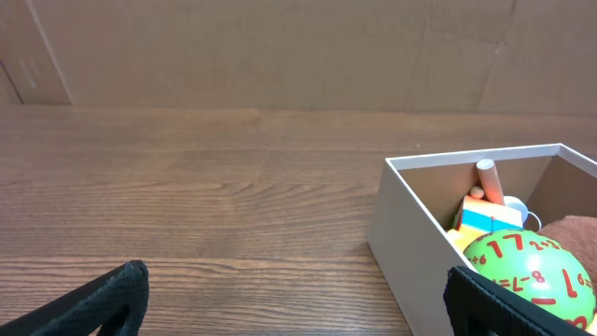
measured fingertip distance to the ball near (528, 269): 14.5 centimeters
the container near (411, 224) side-to-side offset: 8.4 centimeters to the right
